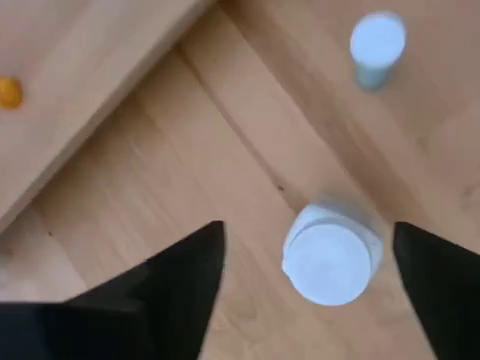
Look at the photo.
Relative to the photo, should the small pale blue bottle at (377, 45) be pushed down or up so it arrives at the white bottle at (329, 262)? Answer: down
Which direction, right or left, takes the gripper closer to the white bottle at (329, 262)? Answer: right
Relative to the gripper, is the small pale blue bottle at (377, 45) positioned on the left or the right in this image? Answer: right
